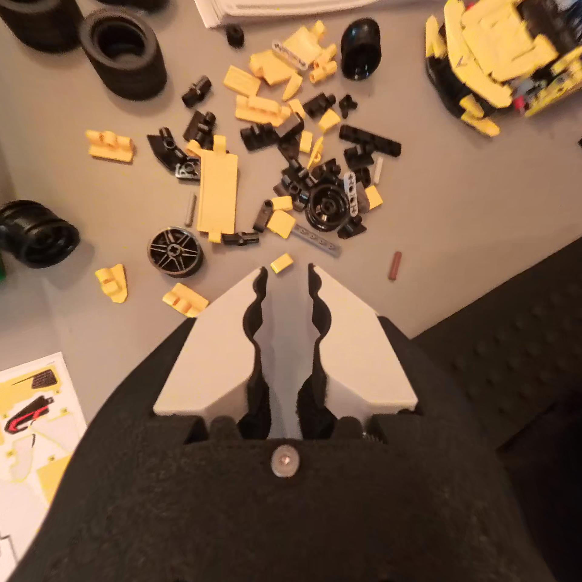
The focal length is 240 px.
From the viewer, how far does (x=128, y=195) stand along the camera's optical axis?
16.2 cm

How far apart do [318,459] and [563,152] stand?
38.7cm

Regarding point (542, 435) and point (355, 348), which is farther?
point (542, 435)

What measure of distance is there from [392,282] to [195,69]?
0.718 ft

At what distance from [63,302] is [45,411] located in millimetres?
63

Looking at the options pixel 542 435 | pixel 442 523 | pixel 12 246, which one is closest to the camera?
pixel 442 523

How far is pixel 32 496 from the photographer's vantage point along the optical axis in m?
0.134

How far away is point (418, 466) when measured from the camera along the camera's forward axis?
49 millimetres

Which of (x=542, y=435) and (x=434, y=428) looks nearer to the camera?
(x=434, y=428)

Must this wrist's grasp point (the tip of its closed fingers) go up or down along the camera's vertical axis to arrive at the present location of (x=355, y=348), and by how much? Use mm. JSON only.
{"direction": "down", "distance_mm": 34}

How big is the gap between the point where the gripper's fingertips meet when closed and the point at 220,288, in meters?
0.052

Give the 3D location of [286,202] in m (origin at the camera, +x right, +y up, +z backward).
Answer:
(-0.003, 0.064, -0.176)

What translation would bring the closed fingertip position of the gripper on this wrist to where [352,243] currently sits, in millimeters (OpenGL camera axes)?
(49, 23, -40)

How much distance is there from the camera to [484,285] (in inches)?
8.40

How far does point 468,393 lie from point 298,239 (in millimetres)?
167

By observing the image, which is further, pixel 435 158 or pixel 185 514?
pixel 435 158

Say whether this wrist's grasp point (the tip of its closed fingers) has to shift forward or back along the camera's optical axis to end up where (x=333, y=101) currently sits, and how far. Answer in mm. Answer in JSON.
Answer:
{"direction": "forward", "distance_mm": 41}

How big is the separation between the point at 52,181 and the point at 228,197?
0.107 m

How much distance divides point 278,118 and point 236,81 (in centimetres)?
4.0

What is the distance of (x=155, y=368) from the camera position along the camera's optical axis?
0.241 ft

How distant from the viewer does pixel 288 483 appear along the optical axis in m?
0.047

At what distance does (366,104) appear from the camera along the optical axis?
209 mm

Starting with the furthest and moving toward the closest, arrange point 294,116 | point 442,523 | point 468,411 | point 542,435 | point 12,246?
point 542,435, point 294,116, point 12,246, point 468,411, point 442,523

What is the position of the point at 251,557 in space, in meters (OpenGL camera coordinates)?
(-0.006, -0.042, -0.038)

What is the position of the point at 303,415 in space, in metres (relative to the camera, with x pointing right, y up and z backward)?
(0.009, -0.086, -0.170)

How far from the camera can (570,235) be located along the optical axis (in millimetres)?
242

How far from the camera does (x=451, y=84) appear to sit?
22.1 cm
